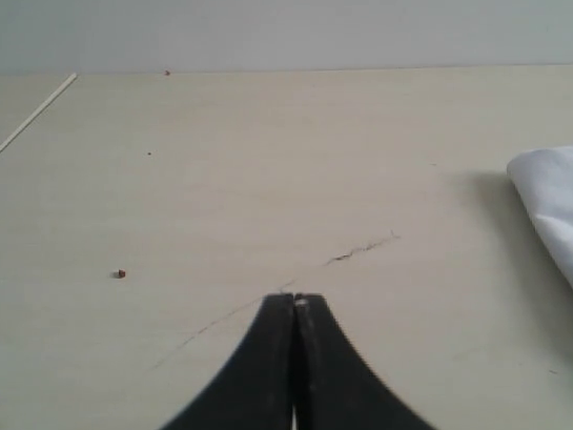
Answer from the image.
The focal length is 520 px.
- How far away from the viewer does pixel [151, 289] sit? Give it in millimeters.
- 369 millimeters
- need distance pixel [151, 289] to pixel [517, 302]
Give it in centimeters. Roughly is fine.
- 25 centimeters
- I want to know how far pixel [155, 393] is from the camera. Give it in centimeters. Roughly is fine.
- 30 centimeters
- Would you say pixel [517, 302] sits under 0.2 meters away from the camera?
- no
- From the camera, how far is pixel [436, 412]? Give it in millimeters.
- 282 millimeters
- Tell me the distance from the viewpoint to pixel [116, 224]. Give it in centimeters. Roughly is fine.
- 43 centimeters
